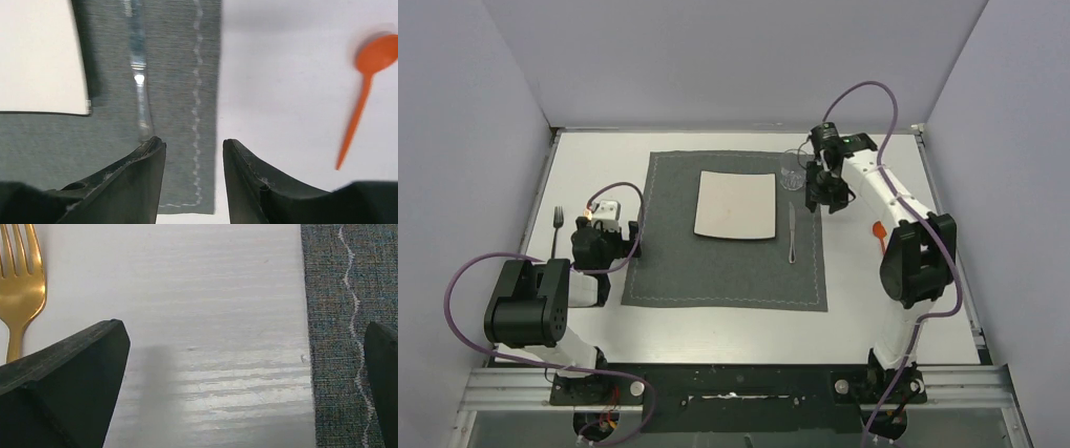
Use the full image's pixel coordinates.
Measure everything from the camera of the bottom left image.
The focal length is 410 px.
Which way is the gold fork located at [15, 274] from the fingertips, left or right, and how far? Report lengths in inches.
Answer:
left: 4.5 inches
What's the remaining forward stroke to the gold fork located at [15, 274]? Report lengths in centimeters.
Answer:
~4.4 centimeters
